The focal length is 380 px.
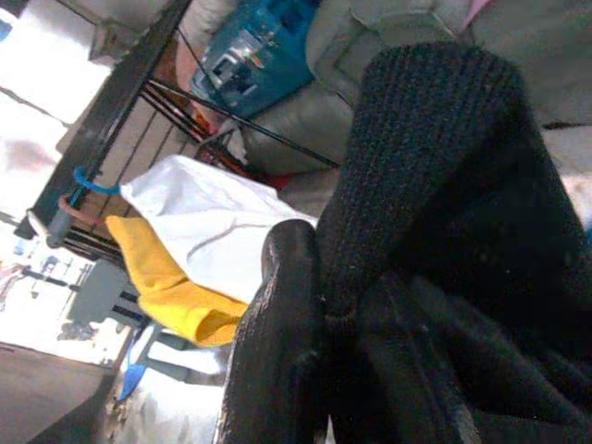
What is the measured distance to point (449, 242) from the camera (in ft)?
0.27

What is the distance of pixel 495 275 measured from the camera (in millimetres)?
91

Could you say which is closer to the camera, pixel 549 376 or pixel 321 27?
pixel 549 376

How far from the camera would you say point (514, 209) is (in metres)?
0.08

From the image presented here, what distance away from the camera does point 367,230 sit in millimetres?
64

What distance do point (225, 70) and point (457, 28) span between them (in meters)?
0.67

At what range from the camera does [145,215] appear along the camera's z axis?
1.673 ft

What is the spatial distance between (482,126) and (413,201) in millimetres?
17

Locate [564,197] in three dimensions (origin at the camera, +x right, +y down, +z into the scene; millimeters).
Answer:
(56, -5, 77)

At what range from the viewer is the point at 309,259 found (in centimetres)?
7.0

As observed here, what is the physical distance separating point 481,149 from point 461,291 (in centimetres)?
4.3

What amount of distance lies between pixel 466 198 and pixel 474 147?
0.01m

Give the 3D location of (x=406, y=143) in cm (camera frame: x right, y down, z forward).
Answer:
(1.8, -1.3, 6.2)

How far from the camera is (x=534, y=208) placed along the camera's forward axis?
78mm

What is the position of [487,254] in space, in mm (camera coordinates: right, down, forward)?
(44, 7, 87)

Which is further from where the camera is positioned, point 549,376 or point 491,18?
point 491,18

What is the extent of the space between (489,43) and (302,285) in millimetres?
768

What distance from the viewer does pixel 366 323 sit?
0.206ft

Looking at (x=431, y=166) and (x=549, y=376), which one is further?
(x=549, y=376)

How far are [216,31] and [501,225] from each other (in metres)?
1.29

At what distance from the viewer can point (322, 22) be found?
0.85 metres

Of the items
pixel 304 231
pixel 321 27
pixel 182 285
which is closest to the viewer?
pixel 304 231

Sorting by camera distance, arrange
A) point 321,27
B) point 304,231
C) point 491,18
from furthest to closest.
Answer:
1. point 321,27
2. point 491,18
3. point 304,231
